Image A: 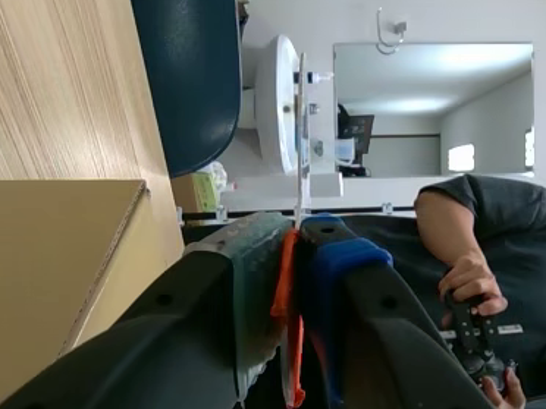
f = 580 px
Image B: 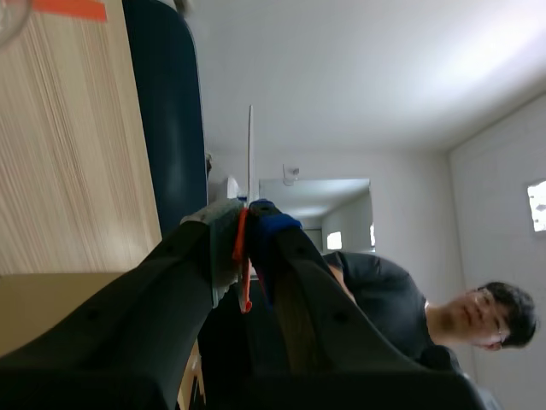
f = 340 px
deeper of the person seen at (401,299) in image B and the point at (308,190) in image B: point at (308,190) in image B
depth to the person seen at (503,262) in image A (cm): 101.0
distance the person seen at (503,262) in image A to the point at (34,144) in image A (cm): 87.8
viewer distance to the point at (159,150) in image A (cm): 57.1
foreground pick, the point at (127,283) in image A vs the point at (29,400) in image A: point at (29,400) in image A
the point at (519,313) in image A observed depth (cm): 99.5
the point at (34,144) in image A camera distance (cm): 34.2
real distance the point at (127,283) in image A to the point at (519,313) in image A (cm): 95.6
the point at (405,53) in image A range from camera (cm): 271.0
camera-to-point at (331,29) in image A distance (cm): 272.7
